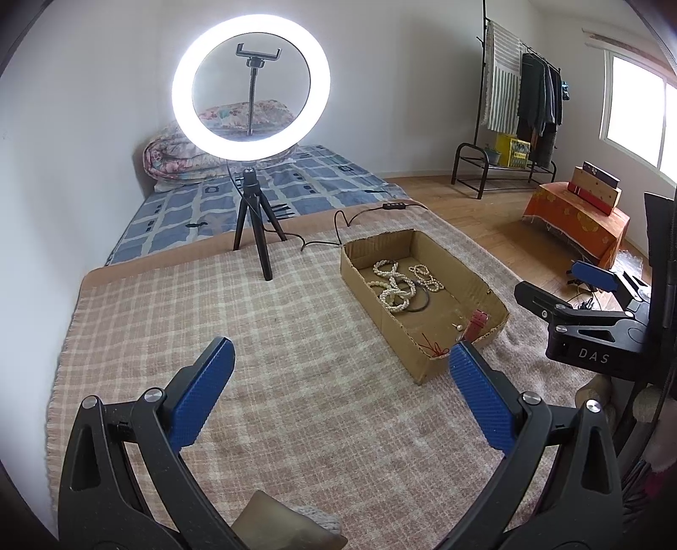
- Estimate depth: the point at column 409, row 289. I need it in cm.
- 44.3 centimetres
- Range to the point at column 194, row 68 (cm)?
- 26.0 centimetres
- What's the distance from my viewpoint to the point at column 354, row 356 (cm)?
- 34.2 centimetres
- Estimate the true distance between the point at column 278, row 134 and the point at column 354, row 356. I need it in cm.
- 36.6 centimetres
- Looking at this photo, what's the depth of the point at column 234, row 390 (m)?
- 0.290 metres
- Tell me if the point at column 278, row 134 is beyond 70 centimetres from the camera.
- Nope
